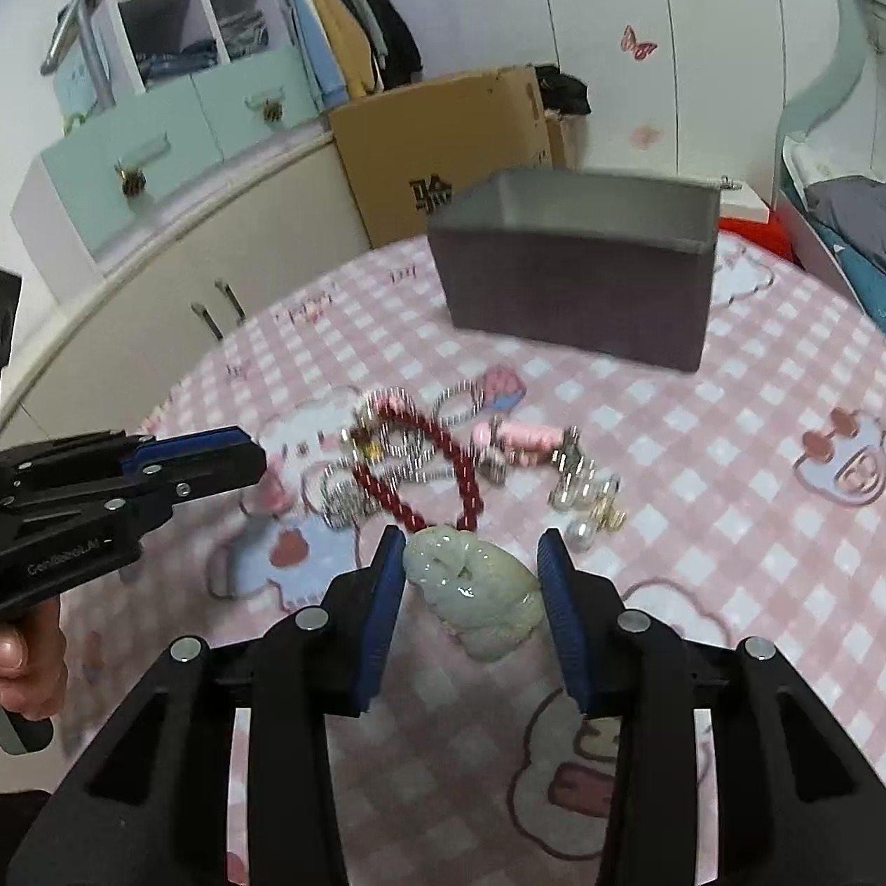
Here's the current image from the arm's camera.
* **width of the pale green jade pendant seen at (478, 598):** 0.028 metres
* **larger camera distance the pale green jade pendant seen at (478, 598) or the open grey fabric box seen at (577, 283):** The open grey fabric box
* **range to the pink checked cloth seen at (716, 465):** 0.156 metres
